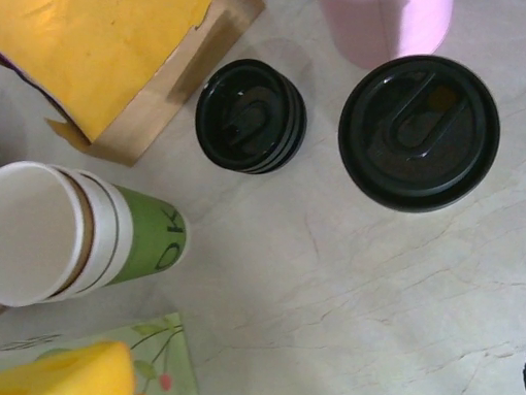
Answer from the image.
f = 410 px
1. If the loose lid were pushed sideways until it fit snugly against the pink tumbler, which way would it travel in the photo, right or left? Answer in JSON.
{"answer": "right"}
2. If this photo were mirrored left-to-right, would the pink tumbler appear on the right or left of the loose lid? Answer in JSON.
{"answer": "left"}
